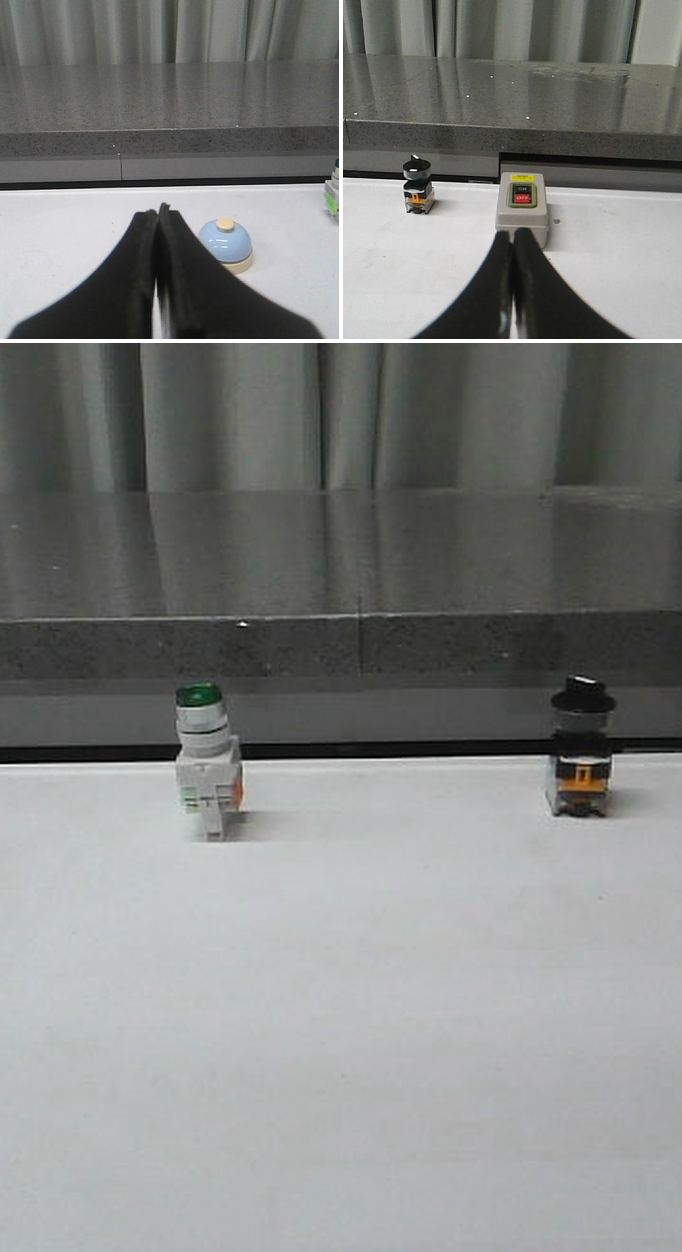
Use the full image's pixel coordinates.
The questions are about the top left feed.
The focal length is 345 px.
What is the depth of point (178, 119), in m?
0.545
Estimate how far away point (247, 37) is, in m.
1.076
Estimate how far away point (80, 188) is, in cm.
55.1
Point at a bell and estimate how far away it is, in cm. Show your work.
Pixel: (227, 244)
Endpoints: (210, 221), (250, 264)
Size in the image = sqrt((250 - 210)^2 + (264 - 221)^2) = 59 px
Physical size ≈ 6.2 cm
Depth = focal length * physical size / size in the image = 345 * 6.2 / 59 = 36.3 cm
